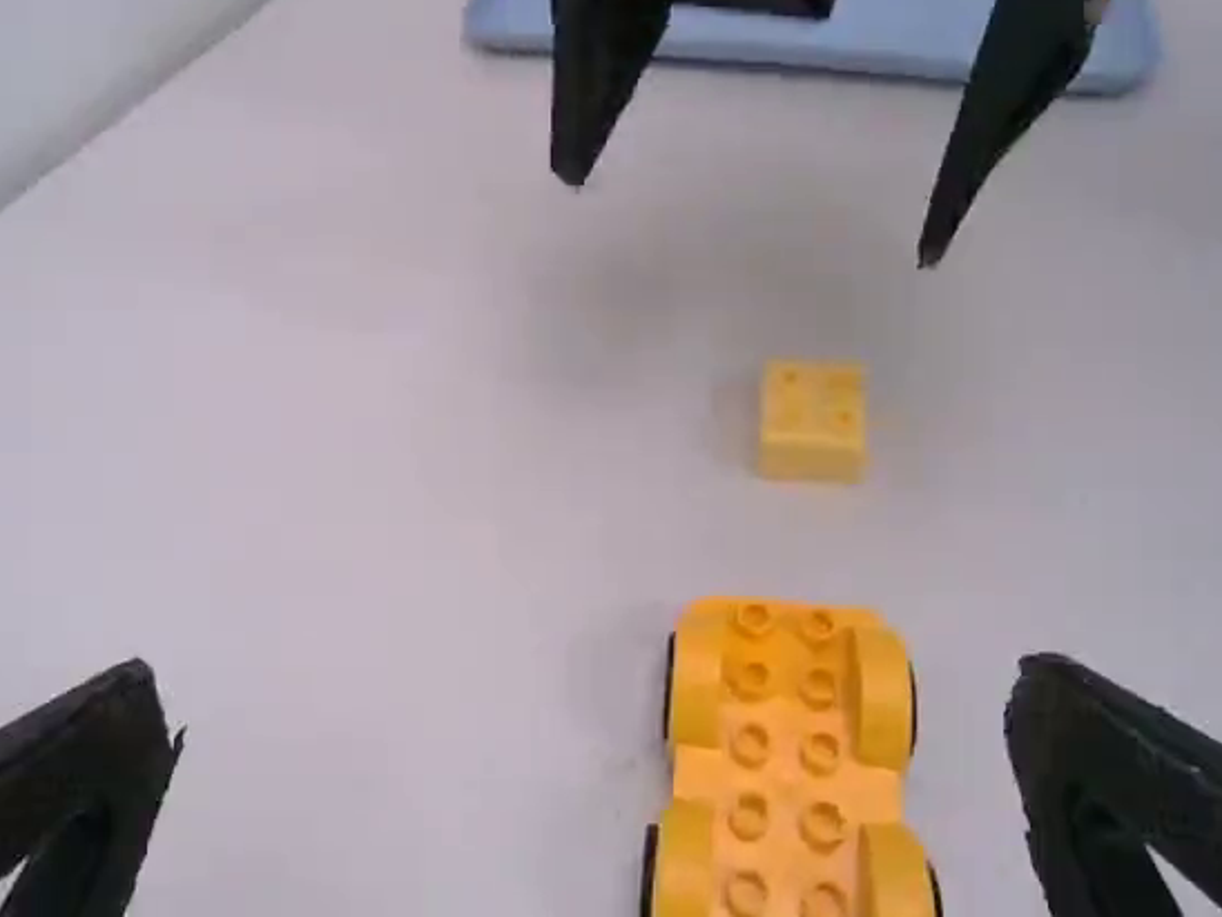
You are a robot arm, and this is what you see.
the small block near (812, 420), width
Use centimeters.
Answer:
3.3 centimeters.
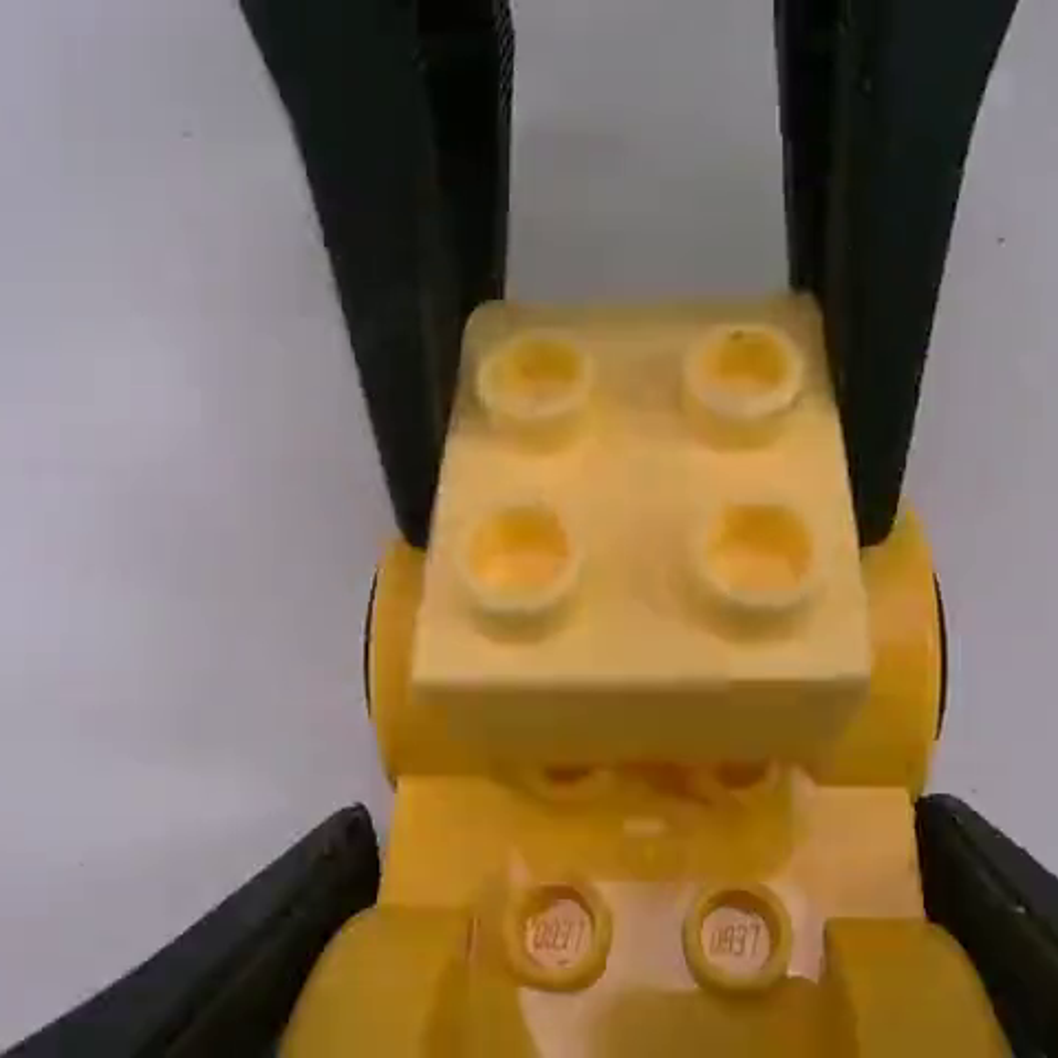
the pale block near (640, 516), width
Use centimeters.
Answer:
3.3 centimeters.
